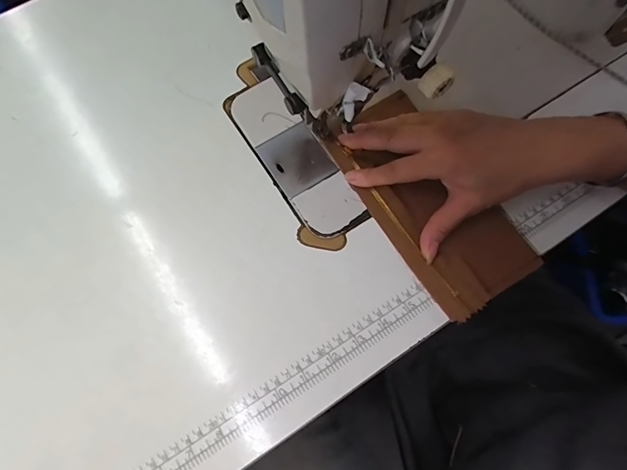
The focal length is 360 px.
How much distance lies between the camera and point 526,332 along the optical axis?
45.3cm

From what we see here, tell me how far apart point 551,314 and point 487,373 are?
0.353 feet

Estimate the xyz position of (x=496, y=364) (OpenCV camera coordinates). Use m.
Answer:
(0.230, 0.163, 0.455)

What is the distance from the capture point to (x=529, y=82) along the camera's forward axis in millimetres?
409

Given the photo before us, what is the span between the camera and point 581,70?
0.381 meters

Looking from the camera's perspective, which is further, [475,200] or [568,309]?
[568,309]

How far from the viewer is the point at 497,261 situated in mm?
312

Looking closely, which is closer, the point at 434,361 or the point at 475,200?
the point at 475,200

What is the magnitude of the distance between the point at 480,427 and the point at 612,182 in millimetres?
290

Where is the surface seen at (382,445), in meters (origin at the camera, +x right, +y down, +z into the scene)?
(0.072, 0.221, 0.378)

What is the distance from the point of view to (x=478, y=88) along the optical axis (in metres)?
0.430

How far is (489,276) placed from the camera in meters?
0.308

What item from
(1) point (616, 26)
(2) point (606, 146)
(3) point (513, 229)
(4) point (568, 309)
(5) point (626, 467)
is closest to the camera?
(5) point (626, 467)

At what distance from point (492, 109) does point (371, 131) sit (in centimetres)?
23.4

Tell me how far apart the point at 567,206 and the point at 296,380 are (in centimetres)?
28.4

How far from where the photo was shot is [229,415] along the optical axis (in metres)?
0.285

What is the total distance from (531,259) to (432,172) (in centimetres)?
11.9

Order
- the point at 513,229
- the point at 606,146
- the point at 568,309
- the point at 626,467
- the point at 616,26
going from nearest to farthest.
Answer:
the point at 626,467
the point at 606,146
the point at 513,229
the point at 616,26
the point at 568,309

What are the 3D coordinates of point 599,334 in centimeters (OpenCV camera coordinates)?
(34.0, 11.8, 43.0)

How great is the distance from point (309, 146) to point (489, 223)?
181 mm

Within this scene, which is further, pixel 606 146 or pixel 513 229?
pixel 513 229

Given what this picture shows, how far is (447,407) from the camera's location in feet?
1.478

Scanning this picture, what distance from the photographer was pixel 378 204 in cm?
32.9
